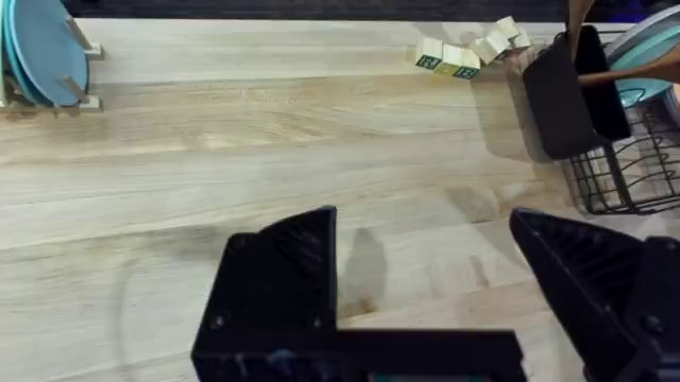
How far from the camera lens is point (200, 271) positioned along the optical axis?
0.444 metres

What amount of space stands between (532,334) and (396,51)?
446mm

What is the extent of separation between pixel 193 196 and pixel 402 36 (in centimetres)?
38.8

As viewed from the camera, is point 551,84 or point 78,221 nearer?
point 78,221

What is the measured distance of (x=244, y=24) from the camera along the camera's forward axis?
1.756 feet

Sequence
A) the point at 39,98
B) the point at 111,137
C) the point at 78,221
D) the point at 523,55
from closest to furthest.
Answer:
the point at 39,98 → the point at 78,221 → the point at 111,137 → the point at 523,55

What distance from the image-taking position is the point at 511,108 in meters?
0.607

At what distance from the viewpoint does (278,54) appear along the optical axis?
53.6 centimetres

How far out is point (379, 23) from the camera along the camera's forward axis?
1.935 feet

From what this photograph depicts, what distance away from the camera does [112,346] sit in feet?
1.333

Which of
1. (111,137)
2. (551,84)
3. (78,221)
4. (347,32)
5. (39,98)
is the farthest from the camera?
(347,32)

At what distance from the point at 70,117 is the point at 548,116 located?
61.2 centimetres

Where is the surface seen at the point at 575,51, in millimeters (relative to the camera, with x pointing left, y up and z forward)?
(-305, 184, 496)

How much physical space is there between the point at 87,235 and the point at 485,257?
0.492 metres

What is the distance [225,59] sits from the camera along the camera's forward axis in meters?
0.515

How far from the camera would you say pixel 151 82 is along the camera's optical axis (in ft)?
1.588

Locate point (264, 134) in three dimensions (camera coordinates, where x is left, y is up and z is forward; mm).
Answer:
(94, 79, 501)

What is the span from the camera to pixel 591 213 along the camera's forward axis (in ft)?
1.947

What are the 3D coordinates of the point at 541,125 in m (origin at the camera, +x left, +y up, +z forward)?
(-0.295, 0.100, 0.558)

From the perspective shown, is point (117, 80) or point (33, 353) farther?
point (117, 80)

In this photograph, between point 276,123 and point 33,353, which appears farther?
point 276,123

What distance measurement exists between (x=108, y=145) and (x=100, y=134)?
17mm

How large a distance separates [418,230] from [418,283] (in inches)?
2.74
